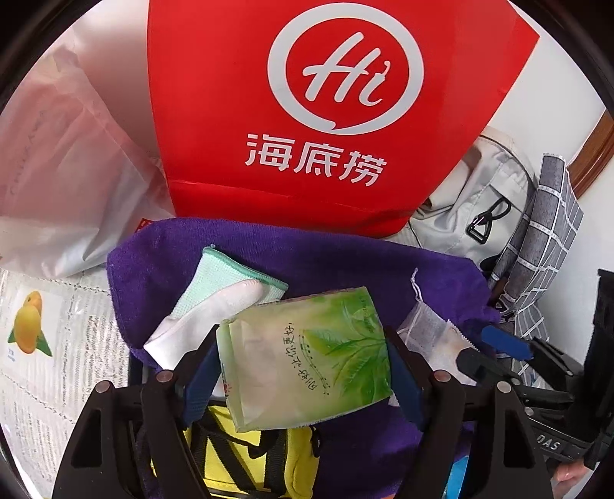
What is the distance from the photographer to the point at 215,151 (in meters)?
0.135

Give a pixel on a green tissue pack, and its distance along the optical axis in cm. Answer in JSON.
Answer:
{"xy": [307, 352], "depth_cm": 9.0}

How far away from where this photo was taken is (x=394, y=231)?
0.229 meters

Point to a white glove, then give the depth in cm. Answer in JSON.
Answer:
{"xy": [207, 311], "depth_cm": 13.2}

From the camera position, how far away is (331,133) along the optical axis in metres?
0.127

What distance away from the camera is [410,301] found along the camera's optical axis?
0.707 ft

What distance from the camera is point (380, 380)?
0.294 ft

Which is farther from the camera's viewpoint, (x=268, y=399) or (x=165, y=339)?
(x=165, y=339)

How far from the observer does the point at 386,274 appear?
21.5 centimetres

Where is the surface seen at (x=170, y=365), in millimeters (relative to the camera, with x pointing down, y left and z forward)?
(58, 77, 114)

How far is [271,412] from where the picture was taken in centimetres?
8.1

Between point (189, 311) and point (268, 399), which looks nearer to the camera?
point (268, 399)

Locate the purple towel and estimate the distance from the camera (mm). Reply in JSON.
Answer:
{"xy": [345, 260], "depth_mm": 197}

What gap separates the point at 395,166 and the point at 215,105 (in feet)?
0.417

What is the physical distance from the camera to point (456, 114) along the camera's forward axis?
10.6 centimetres

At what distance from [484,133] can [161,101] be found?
0.868 ft

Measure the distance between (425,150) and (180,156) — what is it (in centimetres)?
17.2

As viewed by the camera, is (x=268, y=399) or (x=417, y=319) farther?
(x=417, y=319)

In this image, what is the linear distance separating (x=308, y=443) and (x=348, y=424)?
2.34 inches

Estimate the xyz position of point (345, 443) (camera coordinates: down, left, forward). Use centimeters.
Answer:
(13.6, -3.3, 14.2)

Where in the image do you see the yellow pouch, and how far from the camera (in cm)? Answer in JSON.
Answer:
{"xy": [246, 453], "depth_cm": 10.6}
